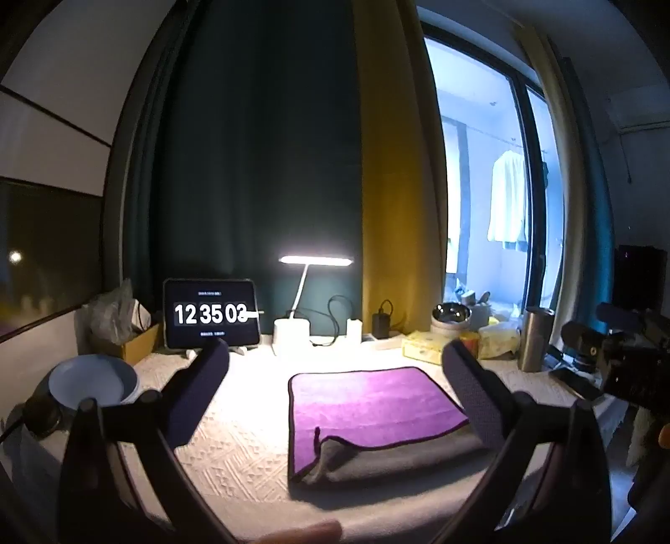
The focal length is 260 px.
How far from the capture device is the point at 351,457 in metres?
0.265

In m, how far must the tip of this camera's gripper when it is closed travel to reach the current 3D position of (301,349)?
0.543

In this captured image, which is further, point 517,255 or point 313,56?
point 517,255

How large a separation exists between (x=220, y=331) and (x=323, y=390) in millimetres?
304

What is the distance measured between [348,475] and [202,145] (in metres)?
0.780

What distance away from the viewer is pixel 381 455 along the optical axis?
0.884 ft

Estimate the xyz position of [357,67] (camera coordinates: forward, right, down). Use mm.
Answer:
(618, 78, -636)

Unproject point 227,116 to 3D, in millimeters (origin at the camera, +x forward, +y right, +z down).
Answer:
(586, -296, -432)

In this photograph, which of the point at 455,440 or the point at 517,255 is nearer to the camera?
the point at 455,440

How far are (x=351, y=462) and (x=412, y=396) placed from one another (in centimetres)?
22.0

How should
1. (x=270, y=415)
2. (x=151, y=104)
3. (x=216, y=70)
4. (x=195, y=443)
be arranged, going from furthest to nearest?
(x=216, y=70) → (x=151, y=104) → (x=270, y=415) → (x=195, y=443)

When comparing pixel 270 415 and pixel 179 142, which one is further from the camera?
pixel 179 142

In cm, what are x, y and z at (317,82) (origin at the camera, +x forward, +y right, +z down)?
(60.4, -4.5, -55.1)

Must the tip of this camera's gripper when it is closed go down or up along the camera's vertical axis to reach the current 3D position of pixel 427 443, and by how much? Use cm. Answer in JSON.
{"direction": "down", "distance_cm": 21.5}

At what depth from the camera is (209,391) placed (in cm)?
8.4

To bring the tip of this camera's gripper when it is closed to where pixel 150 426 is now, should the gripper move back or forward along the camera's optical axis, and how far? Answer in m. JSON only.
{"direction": "back", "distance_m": 0.081}

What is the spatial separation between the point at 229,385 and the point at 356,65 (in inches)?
36.72

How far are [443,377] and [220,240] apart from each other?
0.656 meters

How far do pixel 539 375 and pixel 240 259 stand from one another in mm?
839

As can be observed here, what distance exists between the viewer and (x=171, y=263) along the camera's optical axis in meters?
0.616

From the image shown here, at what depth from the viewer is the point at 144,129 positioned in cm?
47.7

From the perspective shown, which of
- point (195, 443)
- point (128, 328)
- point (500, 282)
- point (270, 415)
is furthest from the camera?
point (500, 282)

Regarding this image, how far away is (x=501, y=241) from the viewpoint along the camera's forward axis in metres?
1.923

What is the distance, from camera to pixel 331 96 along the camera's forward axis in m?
0.619

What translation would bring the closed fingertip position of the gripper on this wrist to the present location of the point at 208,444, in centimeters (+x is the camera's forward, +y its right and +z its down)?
(13.7, -17.4, 21.1)

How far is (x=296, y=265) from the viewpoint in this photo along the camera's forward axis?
68.8 cm

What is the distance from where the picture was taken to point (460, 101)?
2053 millimetres
